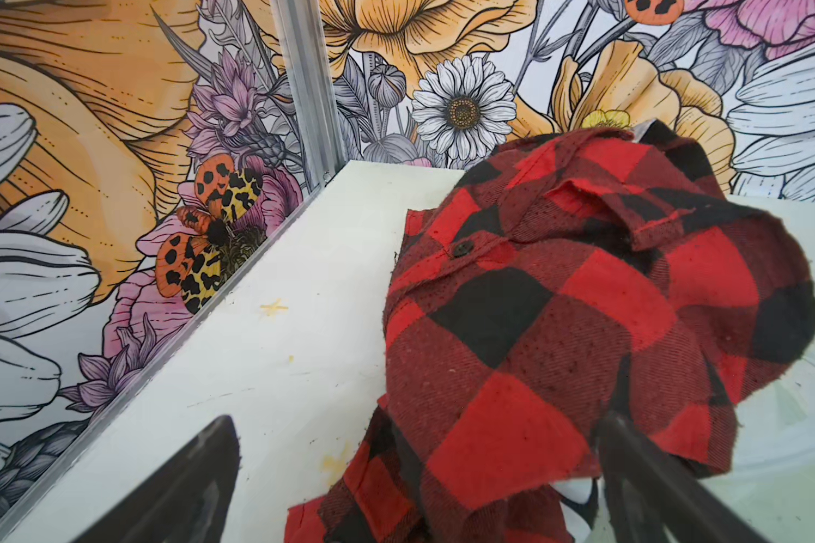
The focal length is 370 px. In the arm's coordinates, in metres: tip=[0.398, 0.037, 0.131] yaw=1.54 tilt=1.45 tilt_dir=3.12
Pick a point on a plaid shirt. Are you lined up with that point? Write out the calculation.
Plaid shirt: pixel (533, 310)
Spot straight below the gripper: (424, 505)
Error right in the image: about 0.044 m
Error up in the image: about 0.054 m
Image right, in the arm's axes = (cos(yaw), sin(yaw)) = (cos(1.54), sin(1.54)) = (0.031, 1.000)
Image up, in the arm's axes = (-sin(yaw), cos(yaw)) = (-1.000, 0.031)
Move = error right * image right + error up * image up = 0.044 * (0.031, 1.000) + 0.054 * (-1.000, 0.031) = (-0.053, 0.046) m
New position = tip + move = (0.398, 0.037) + (-0.053, 0.046) = (0.345, 0.083) m
Distance to move = sqrt((-0.053)^2 + 0.046^2) = 0.070 m
Lined up (within 0.02 m)? 0.070 >= 0.02, so no
